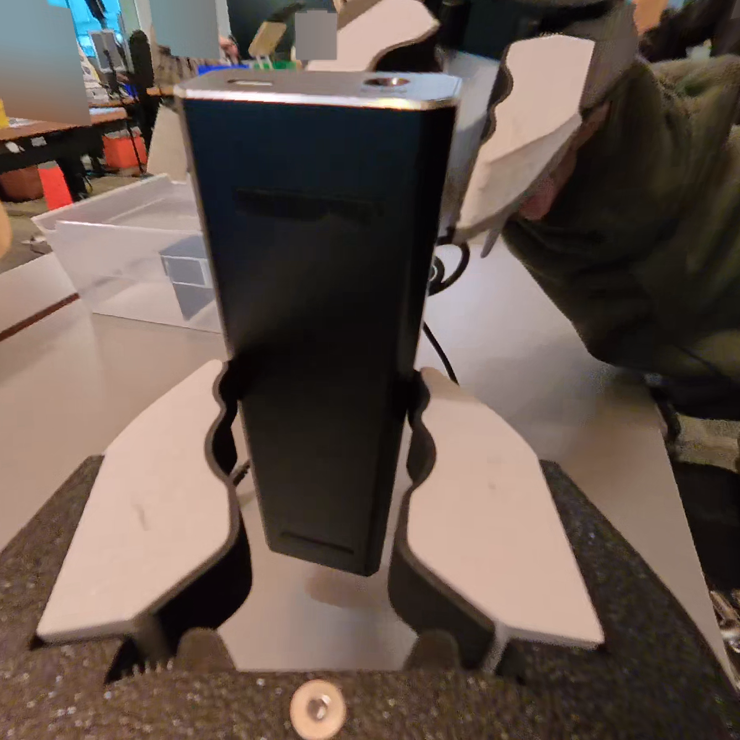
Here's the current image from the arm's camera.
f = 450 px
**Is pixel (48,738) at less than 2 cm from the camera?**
No.

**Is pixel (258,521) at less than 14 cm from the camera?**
No.

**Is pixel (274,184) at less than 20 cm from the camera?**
Yes.

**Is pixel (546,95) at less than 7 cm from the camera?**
No.

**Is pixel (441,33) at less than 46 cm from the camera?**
Yes.

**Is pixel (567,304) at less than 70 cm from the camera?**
Yes.

